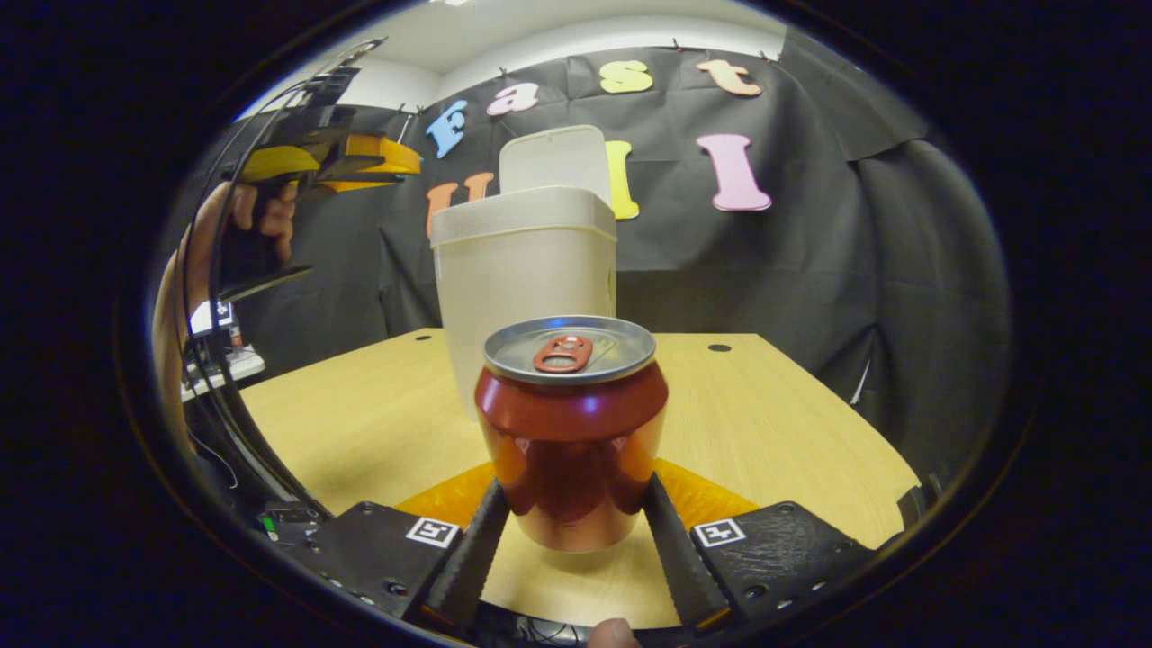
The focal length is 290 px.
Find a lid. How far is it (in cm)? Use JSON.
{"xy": [570, 349], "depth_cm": 9.4}
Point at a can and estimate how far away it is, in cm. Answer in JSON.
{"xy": [570, 385], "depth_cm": 7.6}
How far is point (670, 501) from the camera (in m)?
0.090
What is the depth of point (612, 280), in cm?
39.4
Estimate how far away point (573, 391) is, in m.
0.076
